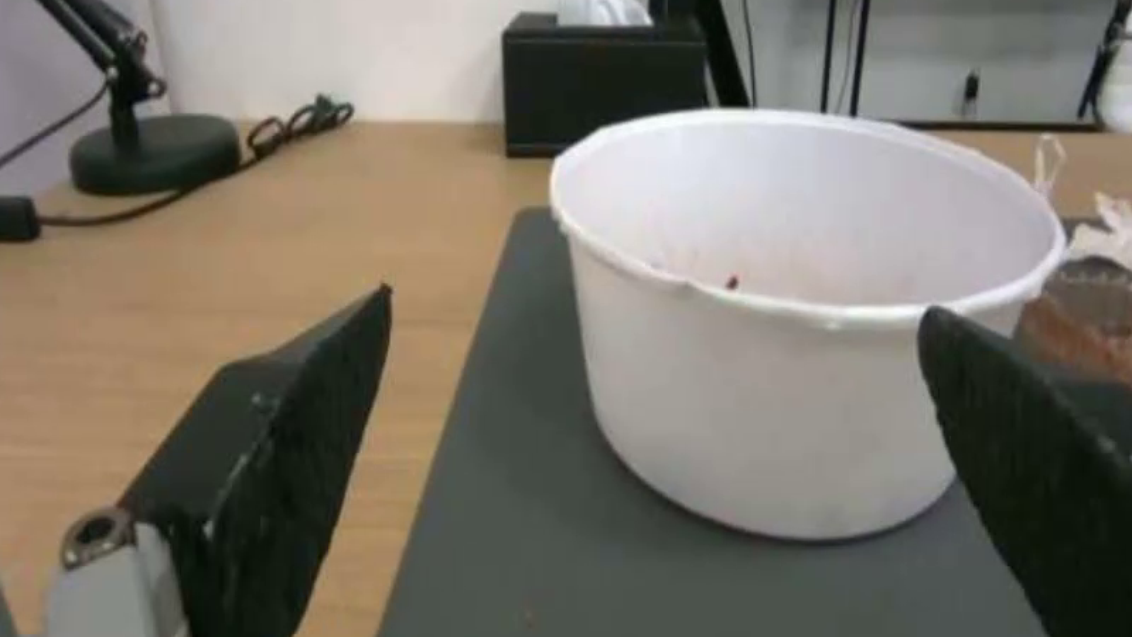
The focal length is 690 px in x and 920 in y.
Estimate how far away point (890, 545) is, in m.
0.293
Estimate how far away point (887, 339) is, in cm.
23.7
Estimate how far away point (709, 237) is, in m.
0.427
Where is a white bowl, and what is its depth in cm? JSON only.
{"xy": [763, 255], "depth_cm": 42.8}
